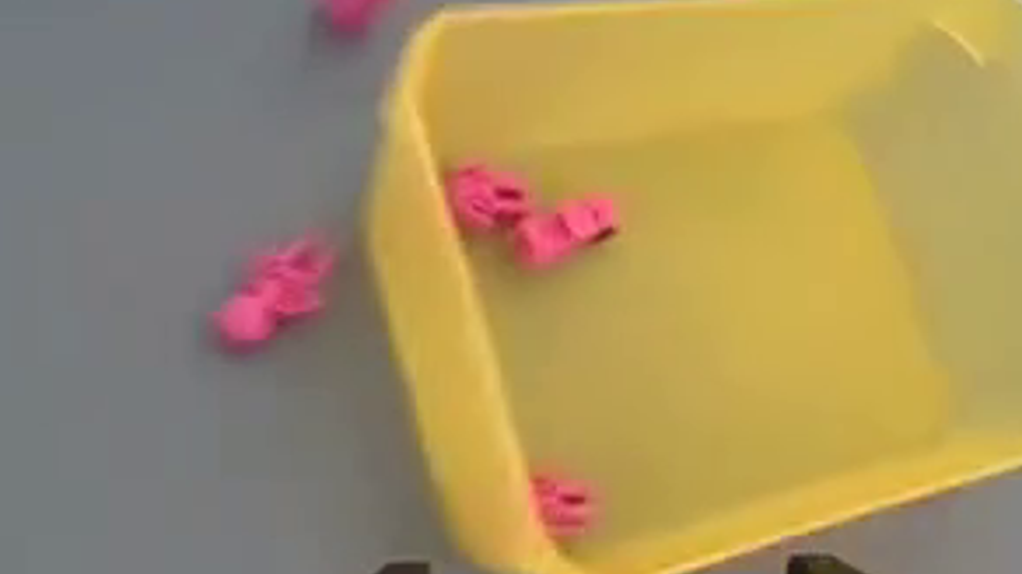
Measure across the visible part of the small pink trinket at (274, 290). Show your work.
True span: about 3.3 cm
Opposite edges: (214, 326), (332, 257)
Span in the image = sqrt((332 - 214)^2 + (326 - 257)^2) = 137 px
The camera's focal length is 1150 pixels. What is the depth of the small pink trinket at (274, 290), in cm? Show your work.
Distance from the camera = focal length * true span / span in the image = 1150 * 3.3 / 137 = 27.7 cm
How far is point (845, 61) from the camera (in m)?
0.31
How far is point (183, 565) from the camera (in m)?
0.26
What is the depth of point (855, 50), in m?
0.31
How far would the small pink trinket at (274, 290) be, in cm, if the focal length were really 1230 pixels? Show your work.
Distance from the camera = focal length * true span / span in the image = 1230 * 3.3 / 137 = 29.6 cm
